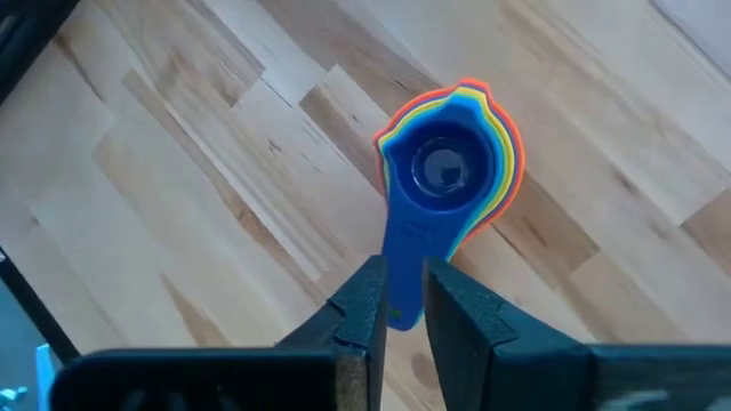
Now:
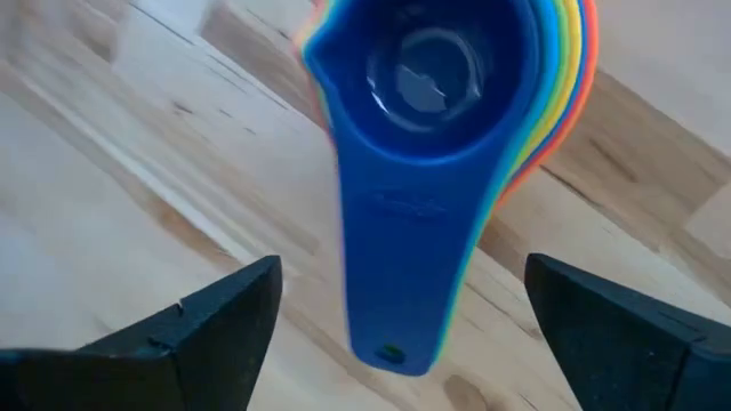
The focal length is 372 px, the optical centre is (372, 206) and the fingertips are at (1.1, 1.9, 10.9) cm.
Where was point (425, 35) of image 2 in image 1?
[443, 150]
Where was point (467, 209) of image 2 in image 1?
[449, 238]
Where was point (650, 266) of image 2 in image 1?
[548, 298]
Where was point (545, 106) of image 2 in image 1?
[494, 195]
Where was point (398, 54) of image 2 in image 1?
[427, 156]
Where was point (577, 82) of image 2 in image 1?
[511, 185]
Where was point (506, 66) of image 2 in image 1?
[479, 174]
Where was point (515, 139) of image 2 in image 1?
[477, 208]
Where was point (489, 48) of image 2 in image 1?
[472, 164]
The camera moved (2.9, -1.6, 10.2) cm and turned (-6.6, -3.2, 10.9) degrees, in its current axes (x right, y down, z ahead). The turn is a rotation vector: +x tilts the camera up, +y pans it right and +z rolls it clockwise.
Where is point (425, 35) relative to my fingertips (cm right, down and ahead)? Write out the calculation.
Match in image 1: (443, 150)
Lens distortion: small
Corrected for the turn = (443, 150) rotated by (6.6, 3.2, -10.9) degrees = (450, 89)
Disparity in y = 89 - 35 = 54 px
Pixels from centre = 89 - 206 = -117 px
Depth = (focal length · move down - pixels from centre · move ahead) / disparity = (372 · (-1.6) - (-117) · 10.2) / 54 = (-595.2 - (-1193.4)) / 54 = 598.2 / 54 = 11.1 cm
Right of the camera = (x - centre x) · depth / focal length = (425 - 372) · 11.1 / 372 = 1.6 cm
Down from the camera = (y - centre y) · depth / focal length = (35 - 206) · 11.1 / 372 = -5.1 cm
From the fingertips = (right, down, depth) - fingertips = (1.6, -5.1, 11.1) - (1.1, 1.9, 10.9) = (0.5, -7.0, 0.2) cm
Between the fingers? no
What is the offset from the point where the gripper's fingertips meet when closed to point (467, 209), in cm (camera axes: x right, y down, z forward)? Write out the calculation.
Match in image 1: (449, 238)
Lens distortion: small
Corrected for the turn = (449, 238) rotated by (6.6, 3.2, -10.9) degrees = (471, 178)
Disparity in y = 178 - 209 = -31 px
Pixels from centre = 178 - 206 = -28 px
Depth = (focal length · move down - pixels from centre · move ahead) / disparity = (372 · (-1.6) - (-28) · 10.2) / (-31) = (-595.2 - (-285.6)) / (-31) = -309.6 / (-31) = 10.0 cm
Right of the camera = (x - centre x) · depth / focal length = (467 - 372) · 10.0 / 372 = 2.6 cm
Down from the camera = (y - centre y) · depth / focal length = (209 - 206) · 10.0 / 372 = 0.1 cm
From the fingertips = (right, down, depth) - fingertips = (2.6, 0.1, 10.0) - (1.1, 1.9, 10.9) = (1.5, -1.8, -0.9) cm
Between the fingers? no
